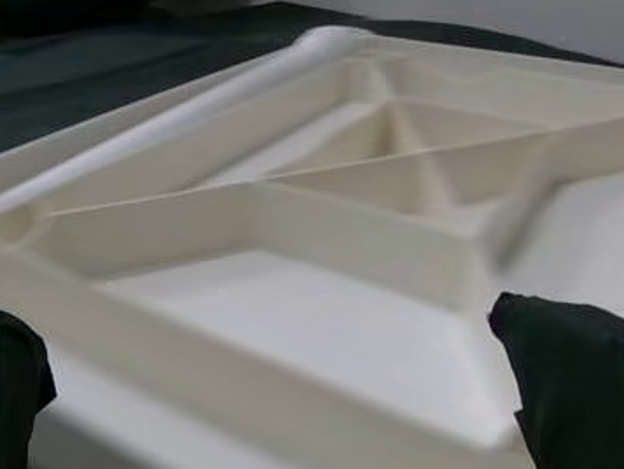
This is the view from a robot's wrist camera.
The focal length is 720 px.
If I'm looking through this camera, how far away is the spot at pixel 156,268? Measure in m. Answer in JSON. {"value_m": 0.304}
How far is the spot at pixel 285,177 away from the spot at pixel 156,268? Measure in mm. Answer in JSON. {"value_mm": 73}
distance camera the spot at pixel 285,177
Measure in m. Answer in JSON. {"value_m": 0.329}
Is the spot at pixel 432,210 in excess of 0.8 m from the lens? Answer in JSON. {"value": false}
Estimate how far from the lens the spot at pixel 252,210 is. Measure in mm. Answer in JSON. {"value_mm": 321}
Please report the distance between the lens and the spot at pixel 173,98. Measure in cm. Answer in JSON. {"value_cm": 43.0}
